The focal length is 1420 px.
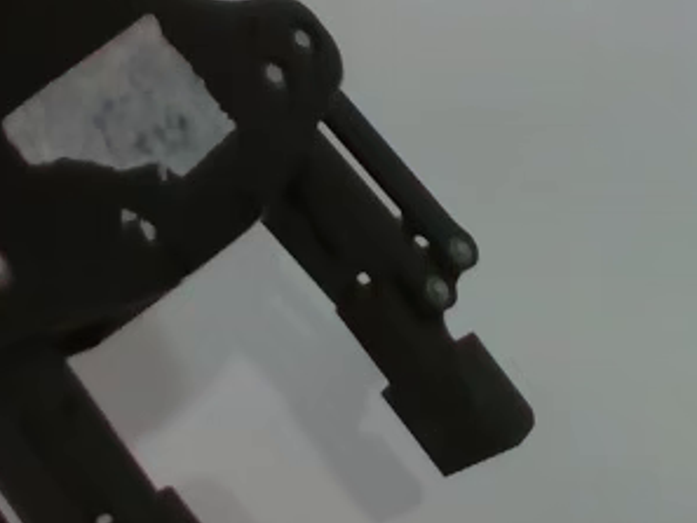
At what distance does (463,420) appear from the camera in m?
0.212

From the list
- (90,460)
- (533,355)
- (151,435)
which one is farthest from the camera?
(533,355)

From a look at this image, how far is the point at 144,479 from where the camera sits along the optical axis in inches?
6.77

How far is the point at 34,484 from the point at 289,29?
7.4 cm

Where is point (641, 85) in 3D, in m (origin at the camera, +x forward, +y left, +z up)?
(0.408, -0.085, 0.051)

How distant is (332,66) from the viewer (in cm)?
20.4

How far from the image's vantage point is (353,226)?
0.690ft

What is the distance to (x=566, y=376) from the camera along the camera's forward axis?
34.4 cm

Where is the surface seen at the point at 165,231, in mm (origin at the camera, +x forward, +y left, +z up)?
(180, 23, 4)

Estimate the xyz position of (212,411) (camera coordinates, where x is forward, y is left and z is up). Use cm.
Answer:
(30.2, 2.9, -3.2)

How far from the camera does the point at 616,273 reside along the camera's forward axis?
1.206 feet

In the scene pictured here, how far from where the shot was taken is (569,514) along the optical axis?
0.323 m

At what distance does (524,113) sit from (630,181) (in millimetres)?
35

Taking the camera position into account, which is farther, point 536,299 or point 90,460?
point 536,299

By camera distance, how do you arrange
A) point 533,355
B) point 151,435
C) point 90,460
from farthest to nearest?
point 533,355 > point 151,435 > point 90,460

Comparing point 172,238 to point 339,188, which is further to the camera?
point 339,188

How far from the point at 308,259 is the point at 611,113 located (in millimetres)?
205

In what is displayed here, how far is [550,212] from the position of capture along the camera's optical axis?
36.9 cm

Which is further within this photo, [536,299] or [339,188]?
[536,299]

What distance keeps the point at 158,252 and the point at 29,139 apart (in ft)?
0.067

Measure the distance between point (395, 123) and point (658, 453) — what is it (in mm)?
106

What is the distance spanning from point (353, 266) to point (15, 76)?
0.195 feet

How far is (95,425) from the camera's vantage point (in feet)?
0.561
